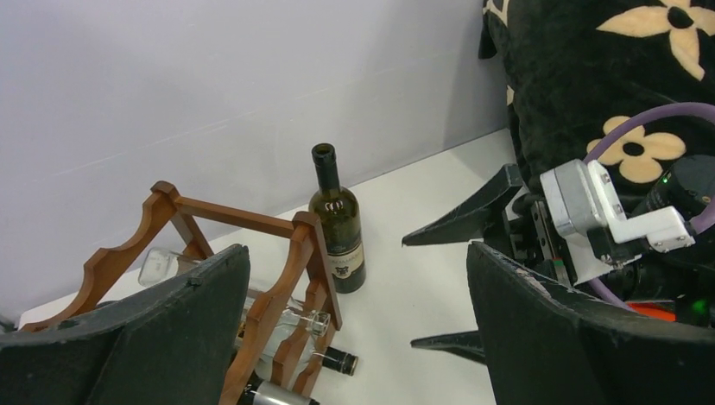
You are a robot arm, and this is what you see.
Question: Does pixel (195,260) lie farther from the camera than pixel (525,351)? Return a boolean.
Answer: true

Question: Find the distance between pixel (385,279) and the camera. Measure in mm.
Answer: 668

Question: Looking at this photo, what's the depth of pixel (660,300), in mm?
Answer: 268

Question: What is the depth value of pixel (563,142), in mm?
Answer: 604

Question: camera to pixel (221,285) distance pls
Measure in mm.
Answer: 118

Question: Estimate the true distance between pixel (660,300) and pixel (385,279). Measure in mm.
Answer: 440

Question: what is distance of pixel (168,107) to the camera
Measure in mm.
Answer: 582

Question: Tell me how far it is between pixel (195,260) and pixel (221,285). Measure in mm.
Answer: 462

